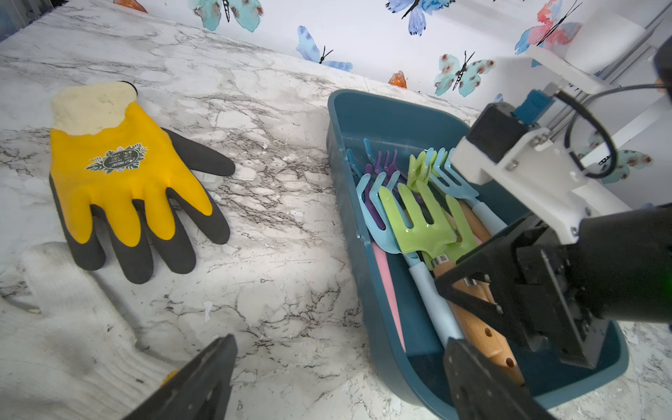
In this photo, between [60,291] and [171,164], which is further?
[171,164]

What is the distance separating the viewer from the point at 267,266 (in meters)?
0.23

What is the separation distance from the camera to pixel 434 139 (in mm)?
401

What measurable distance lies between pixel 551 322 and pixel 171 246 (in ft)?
0.85

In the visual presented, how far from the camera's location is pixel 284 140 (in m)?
0.34

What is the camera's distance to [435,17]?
19.97 inches

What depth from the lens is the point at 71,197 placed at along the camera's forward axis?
0.18 metres

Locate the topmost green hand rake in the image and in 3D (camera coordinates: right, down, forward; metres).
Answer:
(421, 226), at (0.093, 0.013, 0.267)

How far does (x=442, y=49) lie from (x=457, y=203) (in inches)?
17.46

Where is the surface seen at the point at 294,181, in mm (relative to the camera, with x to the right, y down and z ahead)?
(-56, -38, 296)

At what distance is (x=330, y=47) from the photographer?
0.52m

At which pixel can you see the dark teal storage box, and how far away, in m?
(364, 98), 0.335 m

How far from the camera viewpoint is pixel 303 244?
9.84 inches

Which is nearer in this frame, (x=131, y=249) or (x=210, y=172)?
(x=131, y=249)

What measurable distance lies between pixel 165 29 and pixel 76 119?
27.9 cm

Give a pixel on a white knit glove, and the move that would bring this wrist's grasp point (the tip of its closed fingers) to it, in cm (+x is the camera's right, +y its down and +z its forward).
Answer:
(65, 327), offset (-17.8, 1.9, 5.7)

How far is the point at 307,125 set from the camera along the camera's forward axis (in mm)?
375

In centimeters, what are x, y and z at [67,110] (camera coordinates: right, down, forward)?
(-26.4, -9.4, 22.8)

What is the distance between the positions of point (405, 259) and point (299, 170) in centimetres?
16.9

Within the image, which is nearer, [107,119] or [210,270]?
[210,270]
